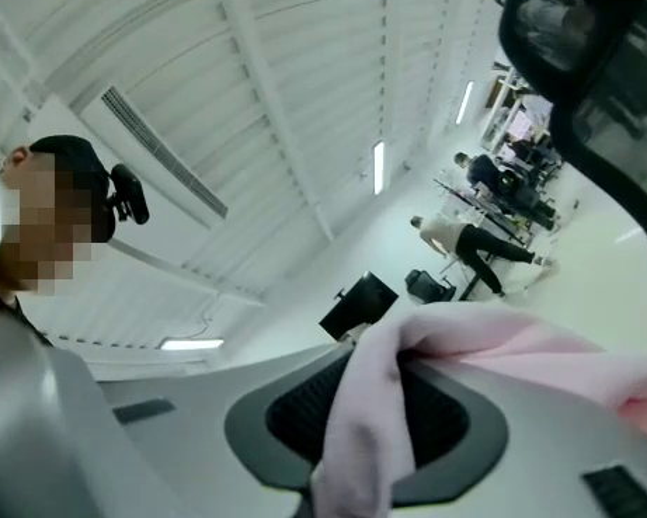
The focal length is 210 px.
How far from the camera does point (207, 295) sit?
290.7 centimetres

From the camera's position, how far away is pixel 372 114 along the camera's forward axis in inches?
105.12

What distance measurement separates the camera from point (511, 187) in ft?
5.51

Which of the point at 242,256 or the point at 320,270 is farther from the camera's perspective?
the point at 320,270

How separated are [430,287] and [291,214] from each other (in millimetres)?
2664

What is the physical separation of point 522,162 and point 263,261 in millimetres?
4766

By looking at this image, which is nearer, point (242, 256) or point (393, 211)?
point (242, 256)

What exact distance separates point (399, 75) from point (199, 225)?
2.92 meters

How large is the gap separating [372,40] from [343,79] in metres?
0.62

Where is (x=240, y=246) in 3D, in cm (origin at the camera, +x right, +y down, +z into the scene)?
(-109.8, -15.3, 280.9)

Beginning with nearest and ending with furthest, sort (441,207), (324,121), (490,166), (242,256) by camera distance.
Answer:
(490,166) < (324,121) < (242,256) < (441,207)

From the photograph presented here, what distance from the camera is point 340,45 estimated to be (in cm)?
155.2

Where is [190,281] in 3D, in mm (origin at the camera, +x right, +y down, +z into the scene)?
(-1556, 281, 2382)

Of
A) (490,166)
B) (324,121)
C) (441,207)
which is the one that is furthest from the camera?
(441,207)

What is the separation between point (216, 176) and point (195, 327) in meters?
2.46

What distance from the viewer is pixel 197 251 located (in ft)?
7.69

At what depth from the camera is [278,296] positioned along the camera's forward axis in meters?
4.18

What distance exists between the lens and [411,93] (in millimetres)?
2789

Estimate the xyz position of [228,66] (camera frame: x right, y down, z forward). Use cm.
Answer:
(-80.4, -140.3, 121.6)

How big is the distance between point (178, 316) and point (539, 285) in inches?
169.19

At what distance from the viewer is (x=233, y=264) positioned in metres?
2.95

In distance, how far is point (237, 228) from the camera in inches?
100.74
